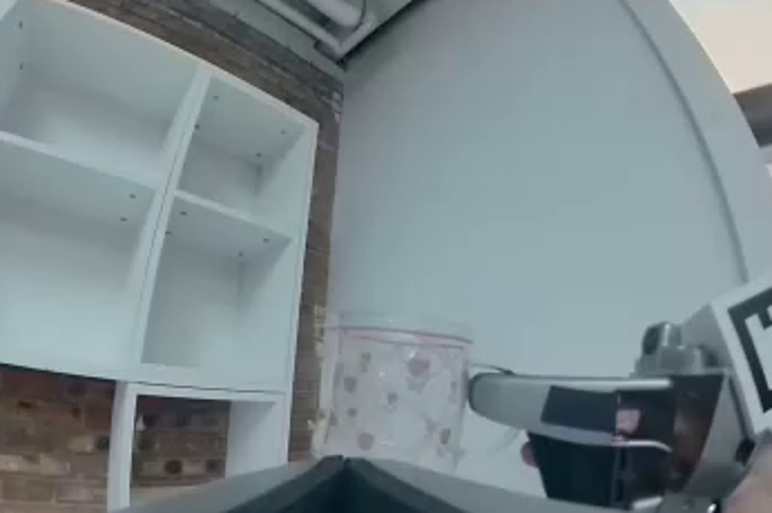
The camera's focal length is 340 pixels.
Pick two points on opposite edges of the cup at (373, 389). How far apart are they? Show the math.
True span: about 7.6 cm
Edges: (324, 383), (464, 402)
Apparent span = sqrt((464 - 324)^2 + (402 - 383)^2) = 141 px
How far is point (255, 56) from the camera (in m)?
1.099
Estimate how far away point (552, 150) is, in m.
0.691
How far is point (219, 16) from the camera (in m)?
1.010
